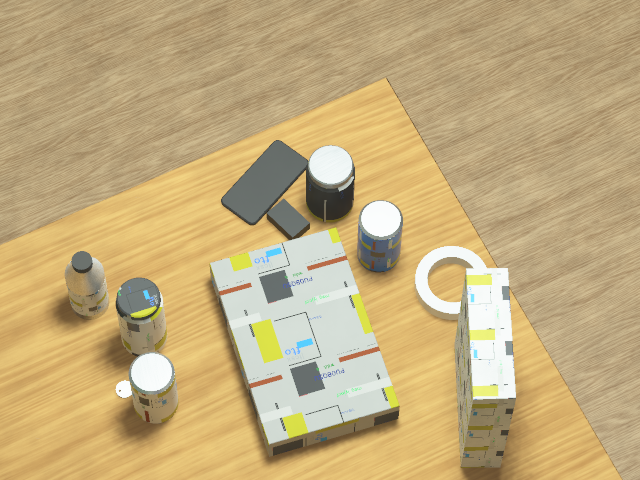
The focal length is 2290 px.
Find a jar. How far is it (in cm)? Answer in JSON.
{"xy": [141, 316], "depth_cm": 328.6}
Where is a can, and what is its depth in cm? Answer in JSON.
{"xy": [379, 236], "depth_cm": 337.3}
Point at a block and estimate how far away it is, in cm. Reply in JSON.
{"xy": [288, 220], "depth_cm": 349.5}
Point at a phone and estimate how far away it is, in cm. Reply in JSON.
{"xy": [264, 182], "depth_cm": 353.7}
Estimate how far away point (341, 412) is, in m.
3.326
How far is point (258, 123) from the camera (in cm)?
442.6
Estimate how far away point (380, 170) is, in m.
3.557
